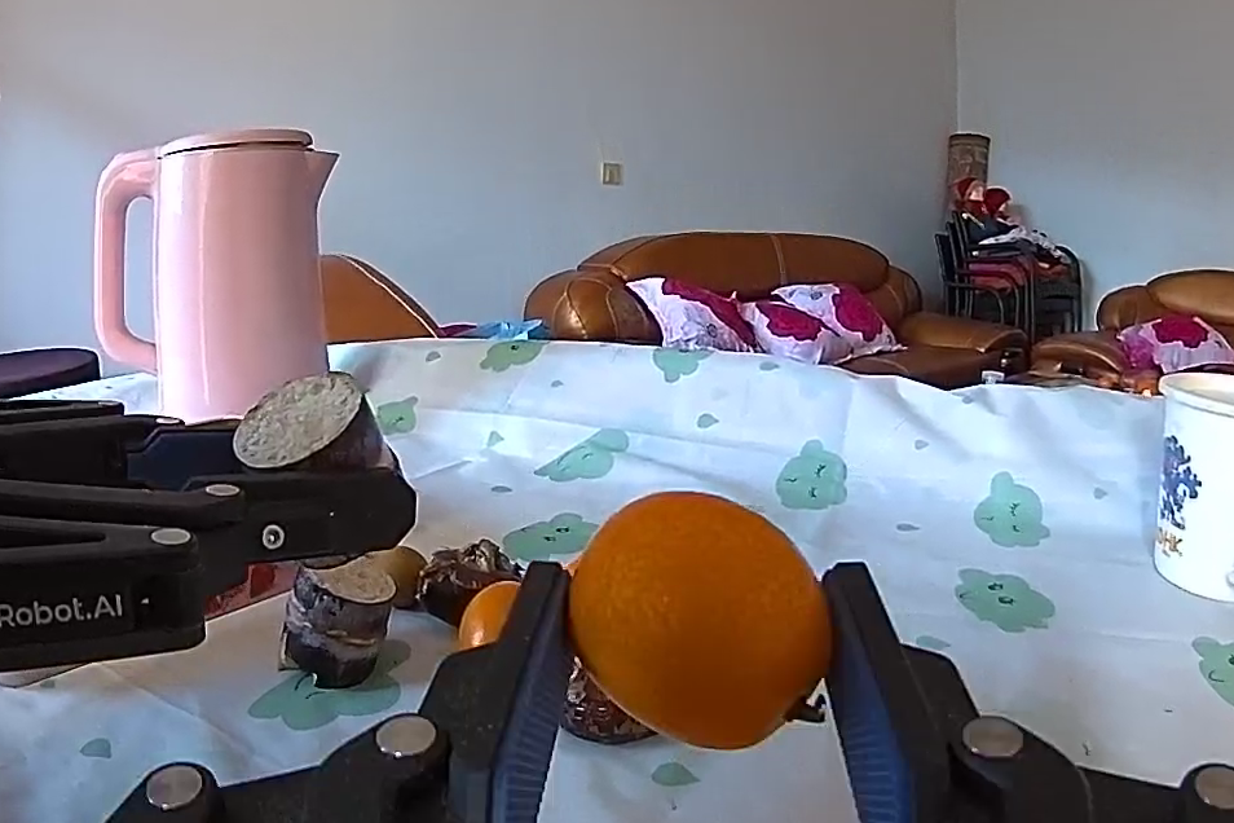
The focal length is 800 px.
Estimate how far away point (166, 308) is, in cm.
48.6
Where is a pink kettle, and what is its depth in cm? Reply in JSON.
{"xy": [232, 197], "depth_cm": 47.0}
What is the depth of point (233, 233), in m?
0.476
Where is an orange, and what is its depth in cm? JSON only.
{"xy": [699, 623], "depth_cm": 10.1}
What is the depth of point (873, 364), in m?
3.007
